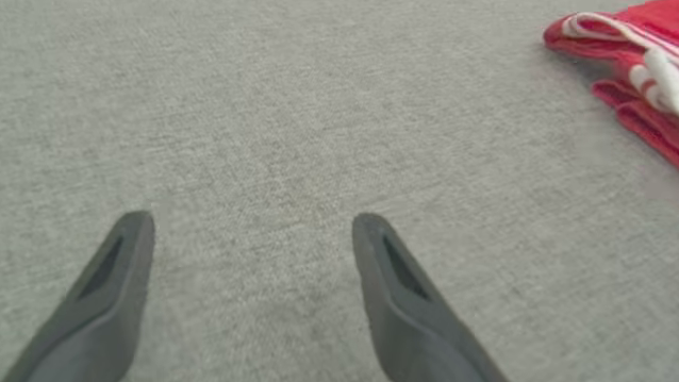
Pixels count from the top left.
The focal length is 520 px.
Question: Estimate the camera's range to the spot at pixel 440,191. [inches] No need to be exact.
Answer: I'd estimate 6 inches.

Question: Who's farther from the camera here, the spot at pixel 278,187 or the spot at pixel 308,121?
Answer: The spot at pixel 308,121 sits farther back.

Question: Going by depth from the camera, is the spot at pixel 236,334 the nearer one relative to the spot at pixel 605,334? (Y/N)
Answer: Y

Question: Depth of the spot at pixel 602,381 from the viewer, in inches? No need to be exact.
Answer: Its depth is about 5 inches.

